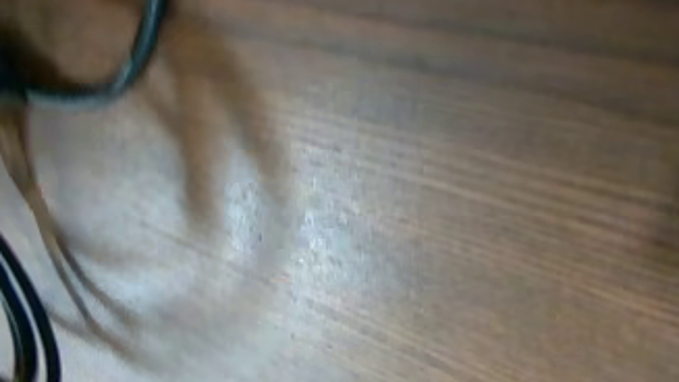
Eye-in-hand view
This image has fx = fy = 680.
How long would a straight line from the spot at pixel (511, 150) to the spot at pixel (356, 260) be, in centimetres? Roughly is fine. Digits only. 5
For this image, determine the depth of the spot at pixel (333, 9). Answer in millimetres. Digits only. 149
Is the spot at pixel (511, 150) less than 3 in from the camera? no
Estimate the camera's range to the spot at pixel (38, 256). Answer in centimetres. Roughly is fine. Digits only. 29
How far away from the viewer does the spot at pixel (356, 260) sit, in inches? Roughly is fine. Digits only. 7
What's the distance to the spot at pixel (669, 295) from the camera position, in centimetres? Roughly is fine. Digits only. 12
